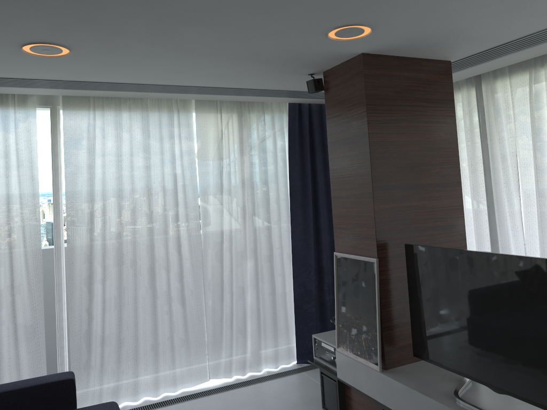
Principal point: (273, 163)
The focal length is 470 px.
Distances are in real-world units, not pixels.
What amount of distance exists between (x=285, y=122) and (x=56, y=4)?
290 cm

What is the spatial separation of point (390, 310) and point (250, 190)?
1895 millimetres

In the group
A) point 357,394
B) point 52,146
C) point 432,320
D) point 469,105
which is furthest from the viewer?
point 469,105

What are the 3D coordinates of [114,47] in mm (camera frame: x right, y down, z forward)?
(-917, -663, 2715)

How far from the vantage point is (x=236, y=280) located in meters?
4.41

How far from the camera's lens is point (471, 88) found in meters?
4.20

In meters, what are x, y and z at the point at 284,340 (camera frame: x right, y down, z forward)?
(0.11, 1.71, 4.54)

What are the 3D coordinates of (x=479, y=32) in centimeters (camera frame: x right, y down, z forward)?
(124, -78, 284)

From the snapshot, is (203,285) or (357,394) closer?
(357,394)

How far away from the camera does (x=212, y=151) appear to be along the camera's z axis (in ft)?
14.5

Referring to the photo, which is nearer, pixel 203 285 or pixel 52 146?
pixel 52 146

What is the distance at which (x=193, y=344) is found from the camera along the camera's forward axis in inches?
164

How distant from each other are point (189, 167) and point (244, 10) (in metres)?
2.23

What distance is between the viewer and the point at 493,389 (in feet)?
7.98

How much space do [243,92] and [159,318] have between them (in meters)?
2.08

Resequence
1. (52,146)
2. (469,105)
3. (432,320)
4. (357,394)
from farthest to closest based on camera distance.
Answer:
(469,105) → (52,146) → (357,394) → (432,320)

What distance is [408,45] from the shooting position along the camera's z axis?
302 centimetres

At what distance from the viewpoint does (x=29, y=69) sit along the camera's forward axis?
3.04 metres

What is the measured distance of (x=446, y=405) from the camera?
2465mm

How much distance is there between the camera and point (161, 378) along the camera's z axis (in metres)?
4.02

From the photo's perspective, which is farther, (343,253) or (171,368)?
(171,368)

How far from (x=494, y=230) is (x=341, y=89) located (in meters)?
1.89

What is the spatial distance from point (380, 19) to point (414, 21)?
0.21 m
